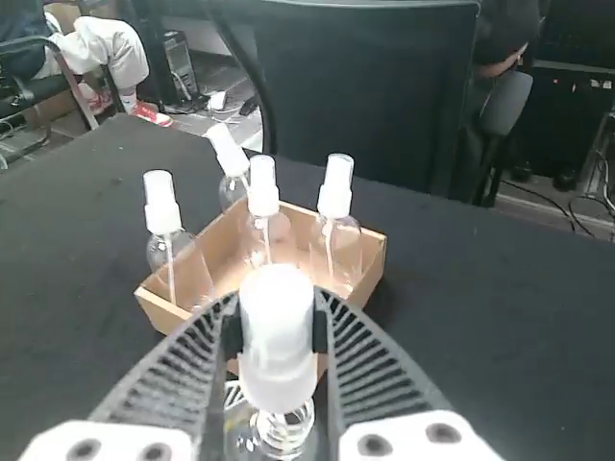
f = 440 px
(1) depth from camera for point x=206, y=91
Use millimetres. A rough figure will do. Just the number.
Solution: 2395
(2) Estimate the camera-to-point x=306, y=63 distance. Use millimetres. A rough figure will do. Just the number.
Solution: 657
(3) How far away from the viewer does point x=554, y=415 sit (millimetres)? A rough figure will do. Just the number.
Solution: 288
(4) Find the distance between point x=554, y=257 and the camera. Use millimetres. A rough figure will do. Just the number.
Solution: 382
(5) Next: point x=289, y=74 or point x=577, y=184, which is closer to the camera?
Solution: point x=289, y=74
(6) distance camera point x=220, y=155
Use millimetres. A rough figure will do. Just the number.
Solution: 342
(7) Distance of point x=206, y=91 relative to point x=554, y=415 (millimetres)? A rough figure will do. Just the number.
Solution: 2379
